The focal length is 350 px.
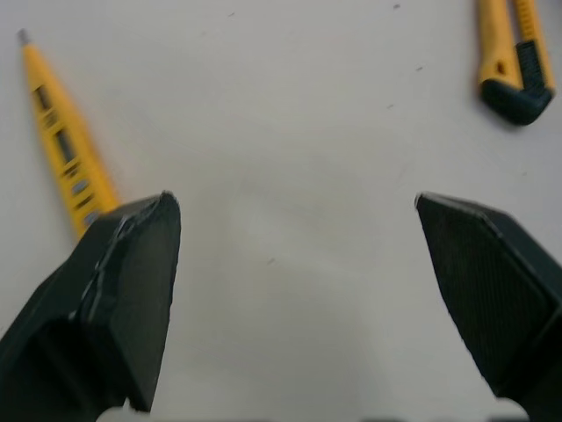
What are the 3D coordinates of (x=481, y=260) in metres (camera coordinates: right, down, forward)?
(0.041, 0.011, 0.069)

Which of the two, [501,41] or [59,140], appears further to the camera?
[501,41]

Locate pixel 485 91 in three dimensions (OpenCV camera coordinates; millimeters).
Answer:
(104, -59, 173)

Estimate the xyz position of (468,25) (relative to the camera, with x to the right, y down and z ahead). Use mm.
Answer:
(106, -103, 192)

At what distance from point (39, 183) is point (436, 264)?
0.150 metres

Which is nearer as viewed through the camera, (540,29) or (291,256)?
(291,256)

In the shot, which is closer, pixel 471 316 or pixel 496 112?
pixel 471 316

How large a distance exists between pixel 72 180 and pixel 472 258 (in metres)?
0.139

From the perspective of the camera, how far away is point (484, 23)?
196 mm

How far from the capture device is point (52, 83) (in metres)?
0.151

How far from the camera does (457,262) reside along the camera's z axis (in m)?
0.078

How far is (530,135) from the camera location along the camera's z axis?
6.49 inches

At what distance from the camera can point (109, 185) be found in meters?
0.138

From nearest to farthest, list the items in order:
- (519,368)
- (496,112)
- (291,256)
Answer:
(519,368) → (291,256) → (496,112)

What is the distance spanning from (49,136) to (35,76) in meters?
0.034

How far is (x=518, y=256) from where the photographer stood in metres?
0.061

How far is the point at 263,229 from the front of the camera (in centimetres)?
13.3

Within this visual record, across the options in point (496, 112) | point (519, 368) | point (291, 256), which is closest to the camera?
point (519, 368)

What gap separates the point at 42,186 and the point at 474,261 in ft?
0.506

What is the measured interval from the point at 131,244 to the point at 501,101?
18.4cm

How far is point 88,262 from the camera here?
2.37 inches

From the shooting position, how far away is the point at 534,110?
0.165 meters
